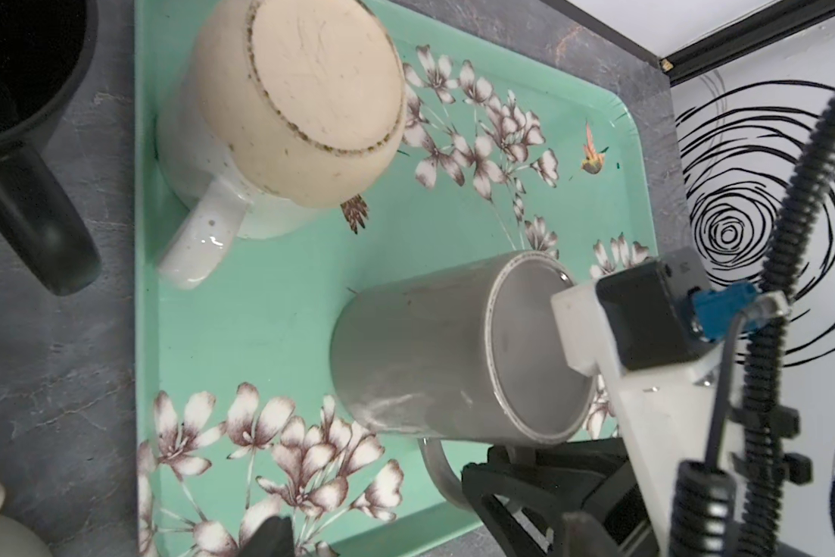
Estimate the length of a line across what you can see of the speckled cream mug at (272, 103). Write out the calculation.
Actual size ≈ 11.6 cm
Opposite edges: (160, 167), (389, 38)
Apparent size = √((389 - 160)² + (167 - 38)²) = 263 px
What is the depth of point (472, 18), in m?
0.410
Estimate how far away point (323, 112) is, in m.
0.189
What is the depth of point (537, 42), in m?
0.461
